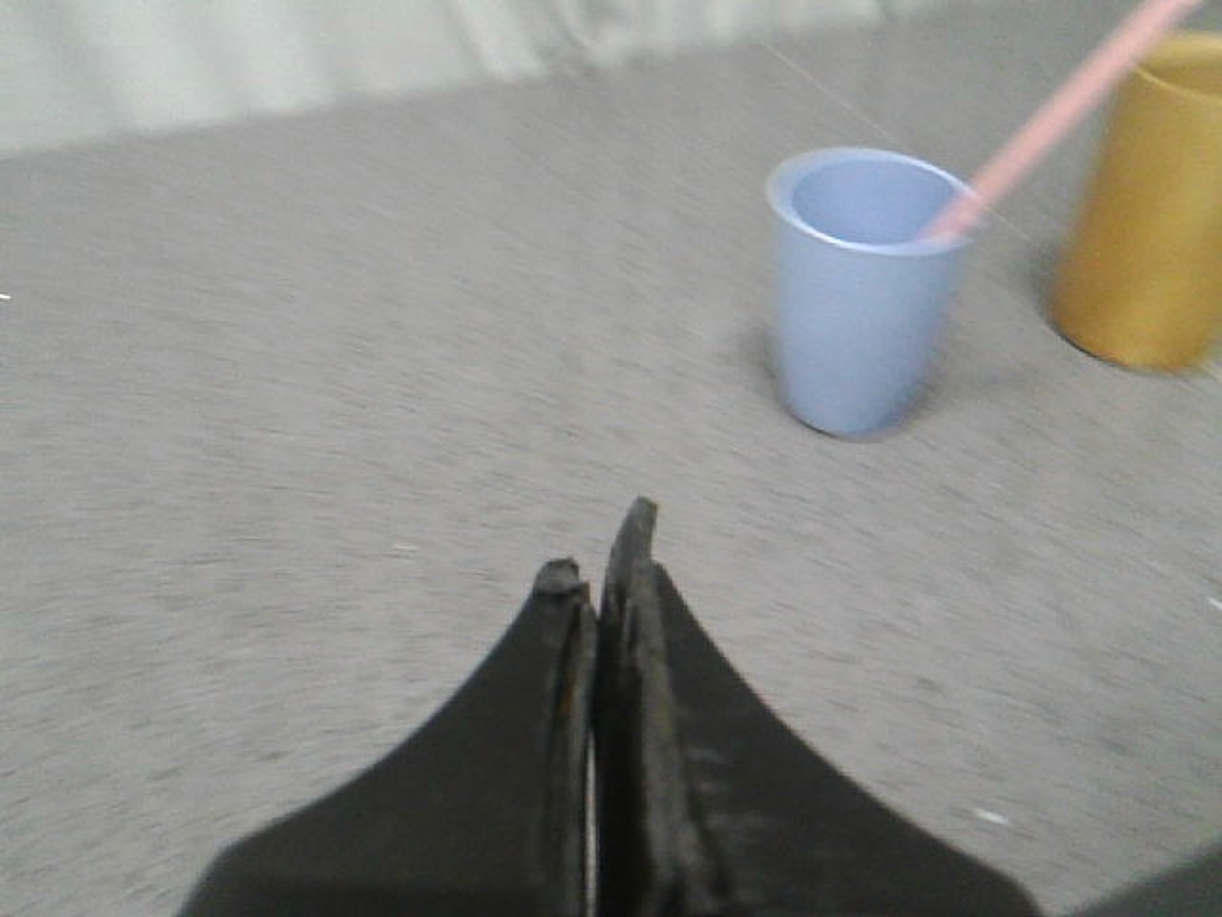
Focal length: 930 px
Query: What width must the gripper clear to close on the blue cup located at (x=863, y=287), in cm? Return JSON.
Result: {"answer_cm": 7}
